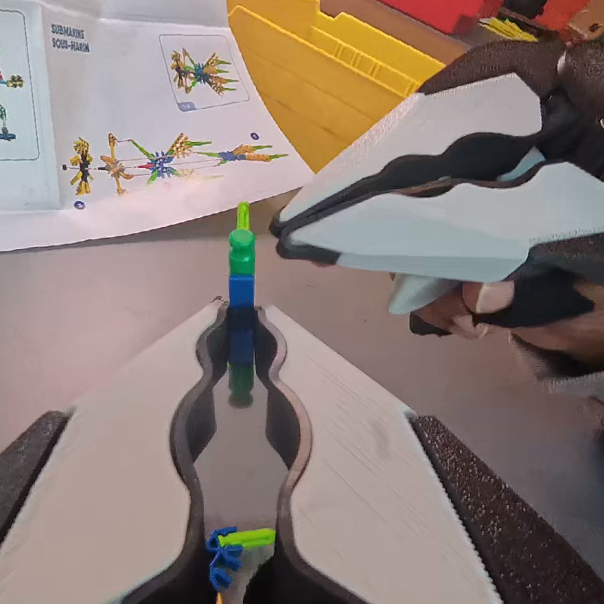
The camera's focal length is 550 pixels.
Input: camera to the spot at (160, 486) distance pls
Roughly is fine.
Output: 8 centimeters
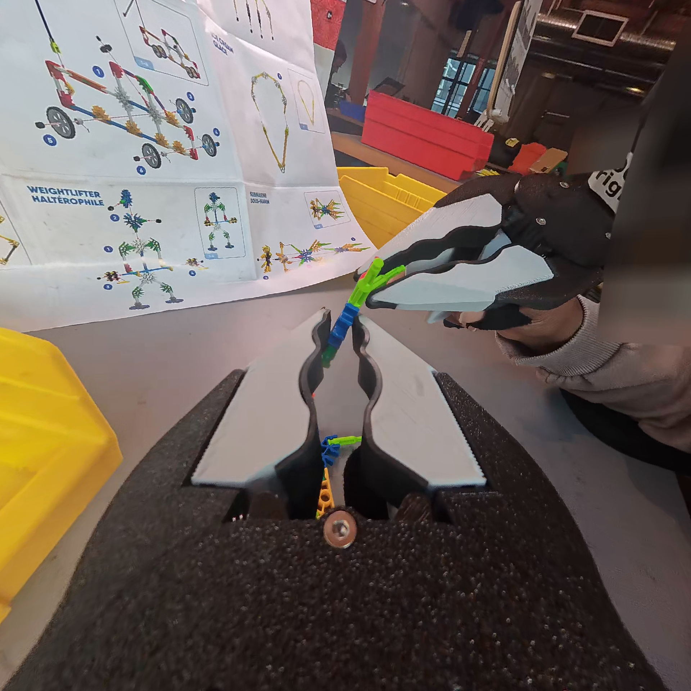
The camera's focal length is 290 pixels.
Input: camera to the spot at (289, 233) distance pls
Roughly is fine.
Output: 40 centimeters
